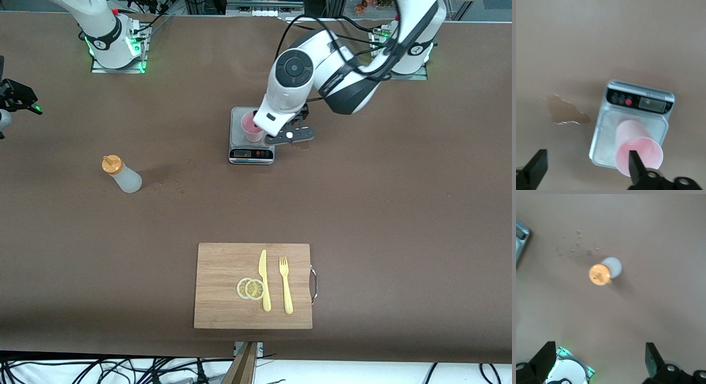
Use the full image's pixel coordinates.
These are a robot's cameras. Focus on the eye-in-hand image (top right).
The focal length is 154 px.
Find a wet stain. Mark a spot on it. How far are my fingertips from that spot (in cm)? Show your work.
Where the fingertips would meet: pixel (588, 154), depth: about 16.4 cm
Wet stain: pixel (565, 113), depth: about 35.2 cm
Ahead = object depth - fingertip depth = 35.2 - 16.4 = 18.8 cm
Right of the fingertips: about -6.5 cm
Down from the fingertips: about -2.3 cm
Total distance = sqrt(ahead^2 + right^2 + down^2) = sqrt(18.8^2 + (-6.5)^2 + (-2.3)^2) = 20.0 cm
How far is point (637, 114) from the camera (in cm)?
32.1
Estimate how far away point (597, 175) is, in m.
0.41
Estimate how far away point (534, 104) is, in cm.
34.4
